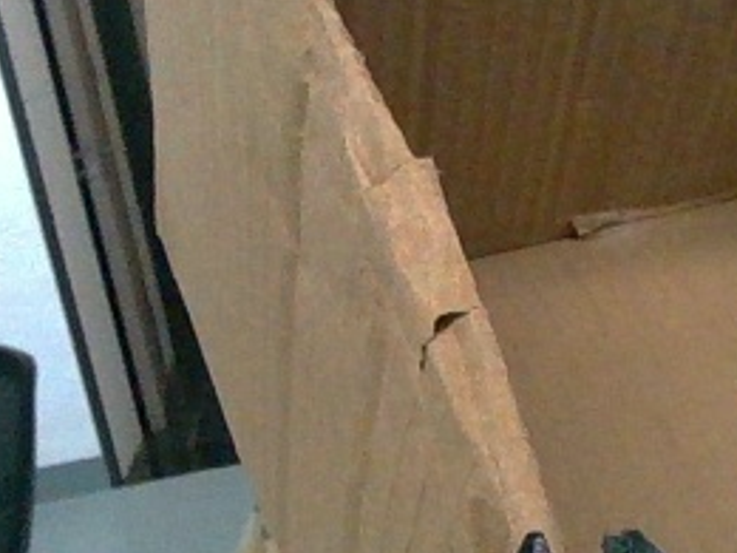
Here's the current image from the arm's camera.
(1) Compute the depth of point [341, 253] in camera coordinates. Use millimetres. Digits only.
Solution: 143
(2) Give me the range from the camera to point [350, 208]. Use millimetres. Digits only.
Solution: 134
(3) which one closer to camera, point [412, 398] or point [517, 100]?
Solution: point [412, 398]
(4) Can you tell how far point [452, 350] is from the camera? Use millimetres. Digits only.
Solution: 110
